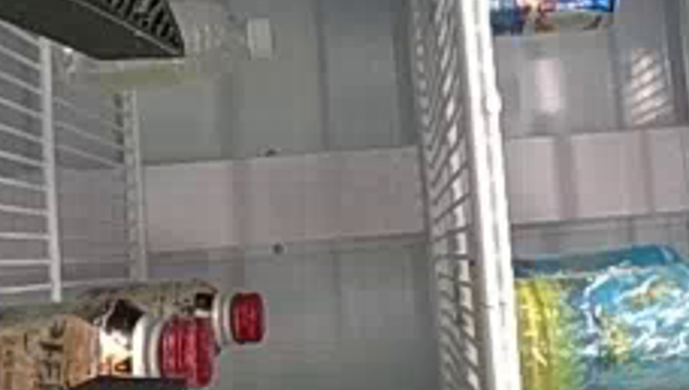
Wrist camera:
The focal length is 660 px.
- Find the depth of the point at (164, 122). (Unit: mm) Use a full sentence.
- The camera sees the point at (164, 122) at a depth of 673 mm.
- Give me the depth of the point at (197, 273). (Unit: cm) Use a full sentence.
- The point at (197, 273) lies at roughly 65.1 cm from the camera.
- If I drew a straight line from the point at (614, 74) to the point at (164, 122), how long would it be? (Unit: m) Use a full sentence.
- The distance separating the point at (614, 74) and the point at (164, 122) is roughly 0.454 m.
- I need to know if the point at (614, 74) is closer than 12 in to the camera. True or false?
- False.
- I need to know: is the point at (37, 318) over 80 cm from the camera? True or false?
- False.
